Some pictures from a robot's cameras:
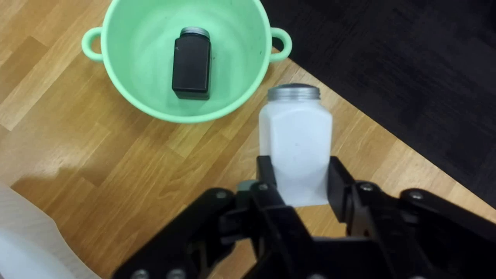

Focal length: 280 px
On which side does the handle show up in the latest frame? left
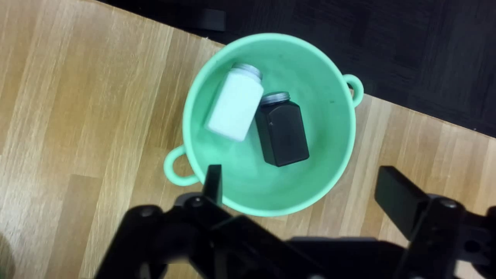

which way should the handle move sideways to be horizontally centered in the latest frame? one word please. left
